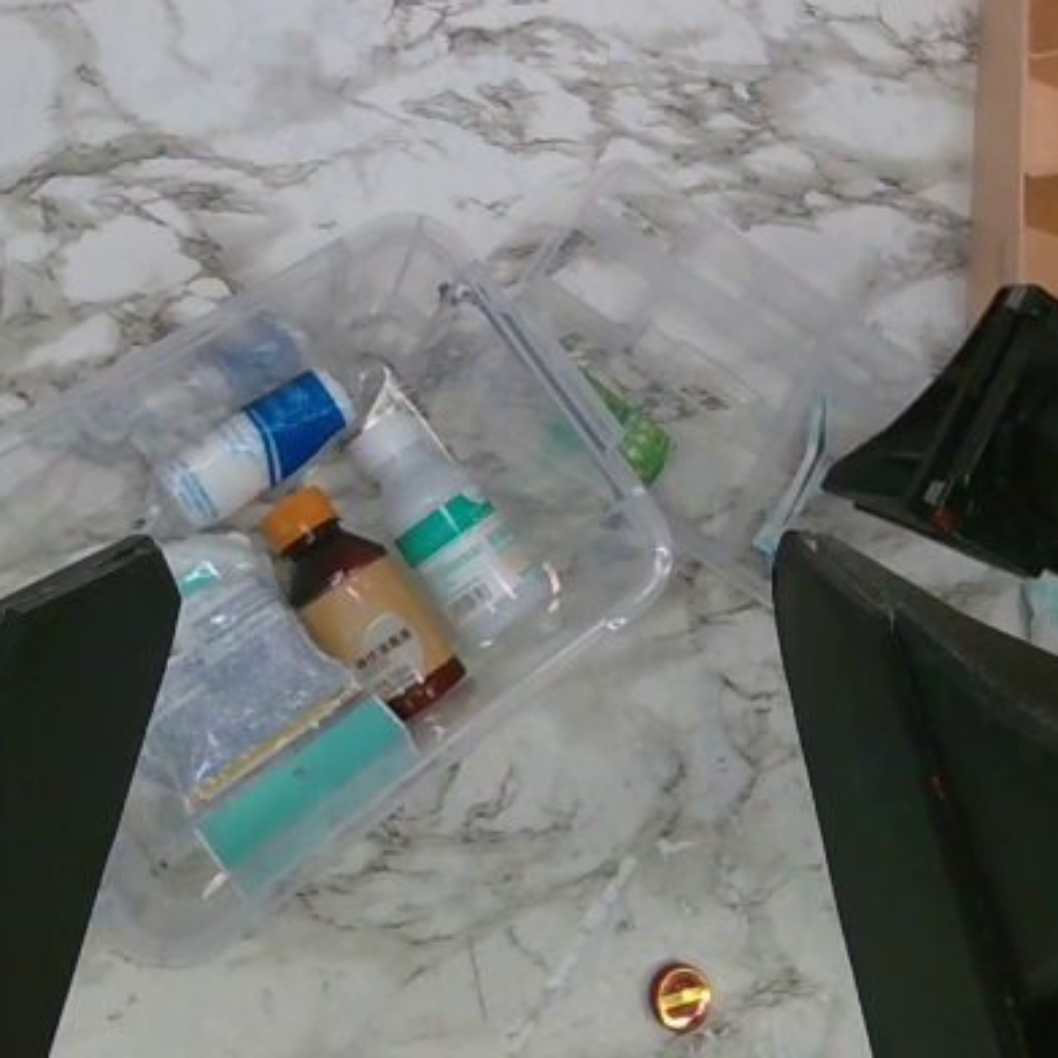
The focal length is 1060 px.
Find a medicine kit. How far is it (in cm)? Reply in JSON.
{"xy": [414, 476], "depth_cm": 43.4}
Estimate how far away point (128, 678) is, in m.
0.132
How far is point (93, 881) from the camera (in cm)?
12.1
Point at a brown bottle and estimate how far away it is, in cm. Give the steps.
Position in the image: (354, 597)
Endpoints: (281, 502), (430, 701)
Span in pixels = sqrt((430 - 281)**2 + (701 - 502)**2) = 249 px
Real span ~ 9.8 cm
Depth = focal length * real span / span in pixels = 1060 * 9.8 / 249 = 41.7 cm
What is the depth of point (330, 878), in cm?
42.1
